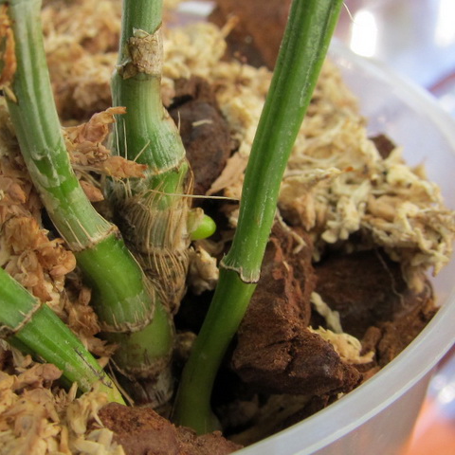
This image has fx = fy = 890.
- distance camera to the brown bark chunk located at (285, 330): 5.3in.
